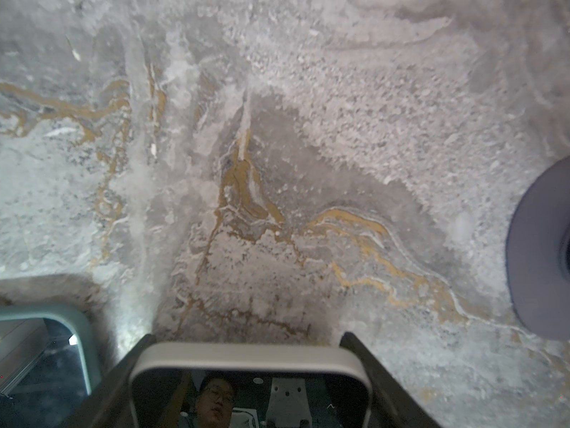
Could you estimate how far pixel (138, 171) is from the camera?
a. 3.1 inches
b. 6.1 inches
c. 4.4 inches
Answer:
a.
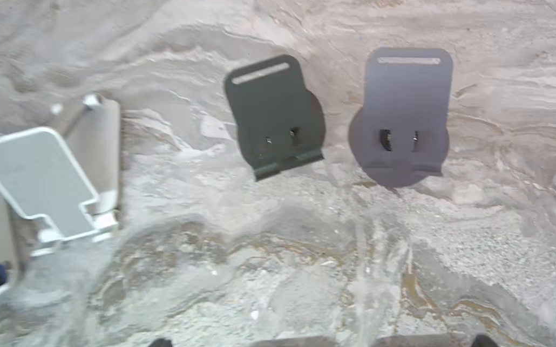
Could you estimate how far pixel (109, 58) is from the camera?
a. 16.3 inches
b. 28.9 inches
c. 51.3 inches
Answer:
a.
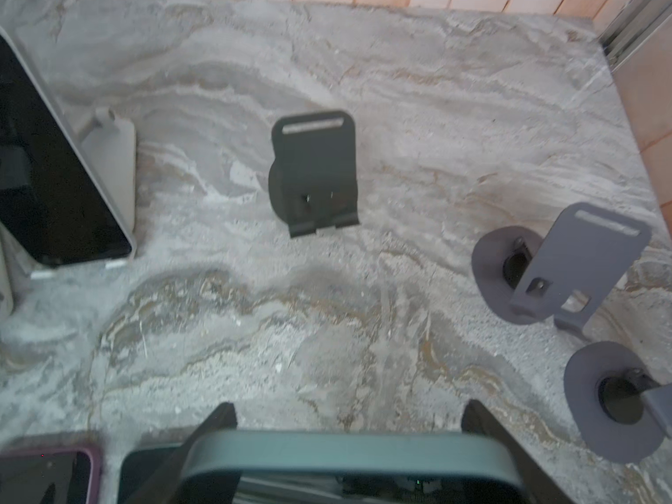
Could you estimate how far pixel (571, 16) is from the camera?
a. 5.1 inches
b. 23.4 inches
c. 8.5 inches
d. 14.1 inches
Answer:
d.
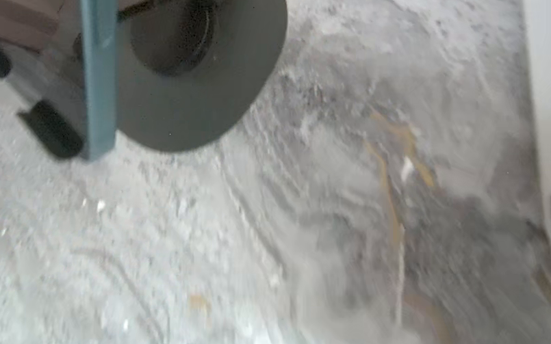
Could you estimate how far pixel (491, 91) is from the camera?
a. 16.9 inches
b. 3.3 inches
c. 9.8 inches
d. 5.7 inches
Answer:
d.
